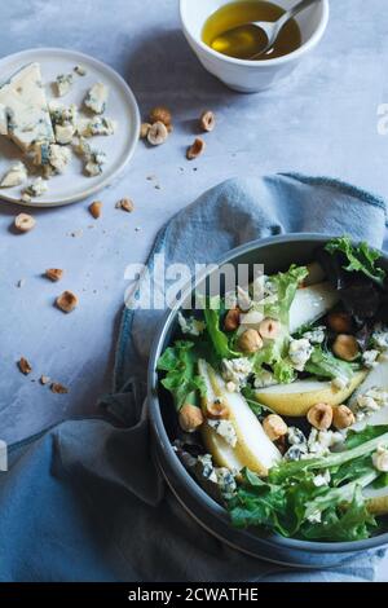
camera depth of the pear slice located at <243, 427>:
81.9 cm.
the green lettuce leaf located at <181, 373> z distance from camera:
83.0 cm.
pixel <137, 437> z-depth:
87.5 cm.
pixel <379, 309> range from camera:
85.6 cm.
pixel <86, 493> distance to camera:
87.4 cm.
